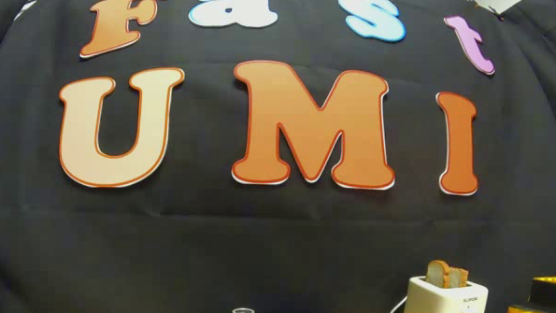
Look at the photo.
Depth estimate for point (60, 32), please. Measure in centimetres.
Looks like 63.1 cm.
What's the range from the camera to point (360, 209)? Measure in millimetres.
Around 637 mm.
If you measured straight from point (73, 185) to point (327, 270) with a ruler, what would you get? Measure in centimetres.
About 58.8 cm, straight-line.
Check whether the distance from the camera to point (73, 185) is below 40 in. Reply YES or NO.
YES
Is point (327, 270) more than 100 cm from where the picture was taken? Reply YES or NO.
NO
